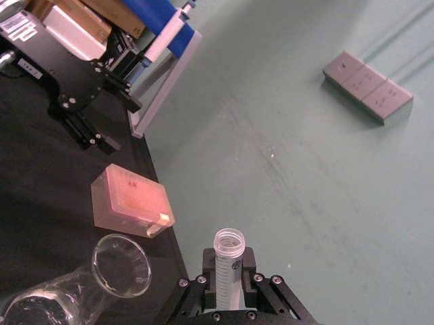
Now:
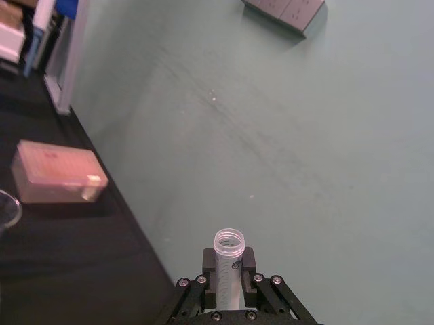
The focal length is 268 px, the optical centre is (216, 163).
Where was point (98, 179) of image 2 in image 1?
[167, 218]
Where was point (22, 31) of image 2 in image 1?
[105, 45]
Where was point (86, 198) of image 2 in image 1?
[149, 233]
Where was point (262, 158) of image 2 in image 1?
[311, 230]
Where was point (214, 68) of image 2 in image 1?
[280, 126]
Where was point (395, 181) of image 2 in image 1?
out of view
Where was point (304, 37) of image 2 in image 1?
[382, 125]
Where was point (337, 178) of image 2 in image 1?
[393, 278]
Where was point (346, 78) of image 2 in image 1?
[422, 177]
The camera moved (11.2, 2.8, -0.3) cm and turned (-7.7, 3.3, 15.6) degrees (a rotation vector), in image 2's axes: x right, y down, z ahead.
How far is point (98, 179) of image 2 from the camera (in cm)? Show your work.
Same point in image 1: (167, 218)
Lens distortion: small
Without the rotation = (167, 218) rotated by (7.7, -3.3, -15.6) degrees = (164, 195)
Parallax in x = 164 − 98 = 66 px
Pixels from centre = 164 − 216 = -52 px
Depth = (focal length × move right − pixels from centre × move ahead) / parallax = (268 × 11.2 − (-52) × (-0.3)) / 66 = (3001.6 − 15.6) / 66 = 2986 / 66 = 45.2 cm
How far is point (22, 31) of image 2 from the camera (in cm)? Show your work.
Same point in image 1: (105, 45)
Lens distortion: small
Without the rotation = (105, 45) rotated by (7.7, -3.3, -15.6) degrees = (43, 36)
Parallax in x = 43 − 22 = 21 px
Pixels from centre = 43 − 216 = -173 px
Depth = (focal length × move right − pixels from centre × move ahead) / parallax = (268 × 11.2 − (-173) × (-0.3)) / 21 = (3001.6 − 51.9) / 21 = 2949.7 / 21 = 140.5 cm
